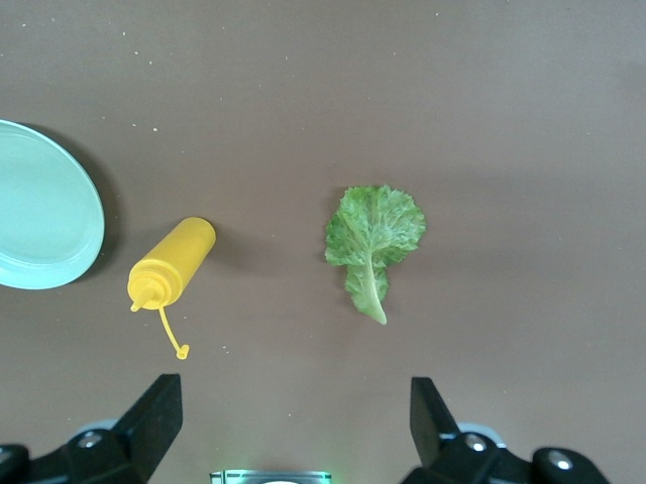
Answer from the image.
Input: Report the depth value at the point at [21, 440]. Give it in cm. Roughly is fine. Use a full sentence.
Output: In this image, the depth of the point at [21, 440] is roughly 59 cm.
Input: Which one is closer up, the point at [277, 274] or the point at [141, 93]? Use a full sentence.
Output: Of the two, the point at [277, 274] and the point at [141, 93], the one nearest the camera is the point at [141, 93].
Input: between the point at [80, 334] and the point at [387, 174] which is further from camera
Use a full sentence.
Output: Ranking the point at [80, 334] and the point at [387, 174] by depth, the farther comes out as the point at [80, 334].
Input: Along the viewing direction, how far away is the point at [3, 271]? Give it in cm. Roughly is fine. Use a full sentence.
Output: From the viewpoint of this photo, the point at [3, 271] is 47 cm away.
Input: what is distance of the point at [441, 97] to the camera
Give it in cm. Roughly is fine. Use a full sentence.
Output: Along the camera's viewing axis, the point at [441, 97] is 43 cm out.
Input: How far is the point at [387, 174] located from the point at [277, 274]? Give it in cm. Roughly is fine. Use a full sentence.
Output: The estimated distance from the point at [277, 274] to the point at [387, 174] is 19 cm.
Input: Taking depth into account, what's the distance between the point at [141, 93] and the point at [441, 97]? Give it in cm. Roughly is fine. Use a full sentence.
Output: A string stretched from the point at [141, 93] to the point at [441, 97] would measure 32 cm.
